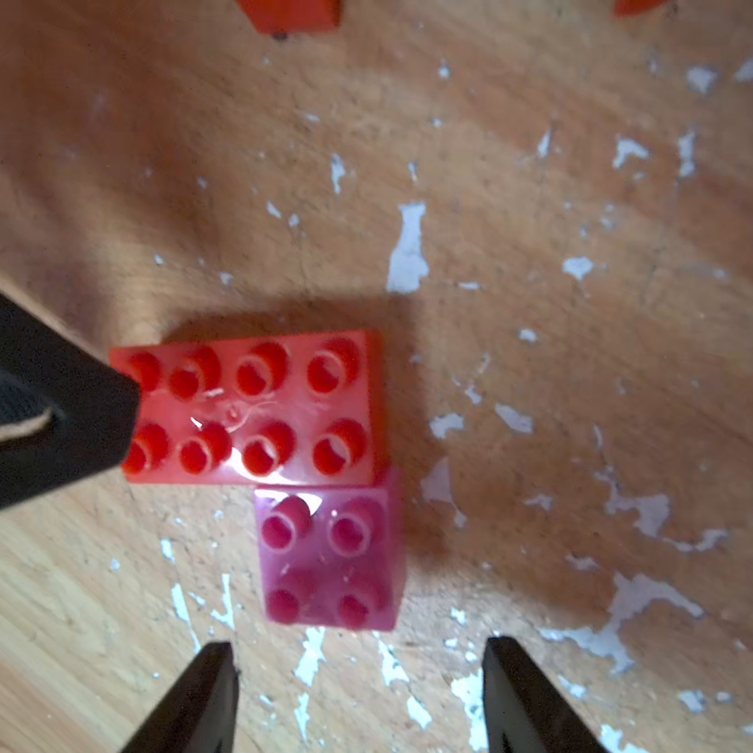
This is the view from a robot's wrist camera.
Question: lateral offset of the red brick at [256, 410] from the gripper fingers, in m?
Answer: Estimate: 0.024 meters to the left.

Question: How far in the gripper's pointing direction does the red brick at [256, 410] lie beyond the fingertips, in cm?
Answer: Still 2.9 centimeters.

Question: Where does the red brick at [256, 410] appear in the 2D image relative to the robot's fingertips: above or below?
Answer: In the 2D image, the red brick at [256, 410] is above the robot's fingertips.

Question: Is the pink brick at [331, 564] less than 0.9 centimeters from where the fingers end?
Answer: no

